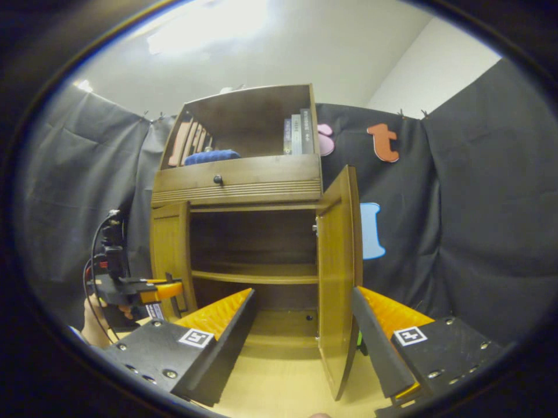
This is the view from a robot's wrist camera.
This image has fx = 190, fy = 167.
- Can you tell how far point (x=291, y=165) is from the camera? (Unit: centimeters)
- I'd estimate 50.9 centimeters.
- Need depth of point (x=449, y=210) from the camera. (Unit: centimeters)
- Somewhere near 70.6 centimeters.
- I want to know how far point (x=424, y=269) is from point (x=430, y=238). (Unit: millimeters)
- roughly 202 millimeters
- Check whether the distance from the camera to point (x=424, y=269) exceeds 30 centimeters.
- yep
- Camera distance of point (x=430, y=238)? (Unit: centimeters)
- That's 76.3 centimeters.
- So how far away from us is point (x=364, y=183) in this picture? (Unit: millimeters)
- Looks like 890 millimeters.
